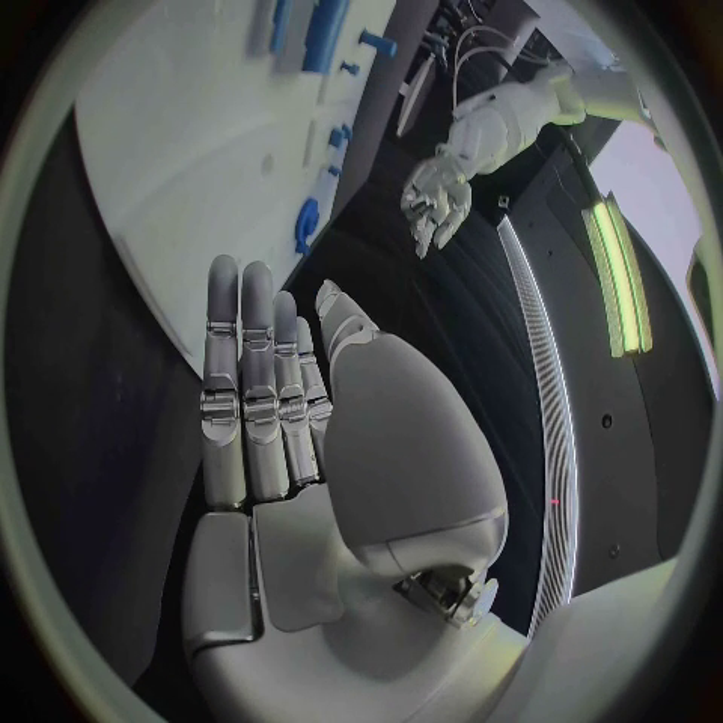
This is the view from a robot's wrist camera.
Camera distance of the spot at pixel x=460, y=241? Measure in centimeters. Depth: 156.0 centimeters.
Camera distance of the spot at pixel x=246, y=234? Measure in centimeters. Depth: 16.1 centimeters.
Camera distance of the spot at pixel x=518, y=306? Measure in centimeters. Depth: 176.1 centimeters.
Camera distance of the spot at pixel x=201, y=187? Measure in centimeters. Depth: 9.0 centimeters.
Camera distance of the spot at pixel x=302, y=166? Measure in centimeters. Depth: 20.0 centimeters.
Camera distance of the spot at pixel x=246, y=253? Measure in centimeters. Depth: 17.7 centimeters.
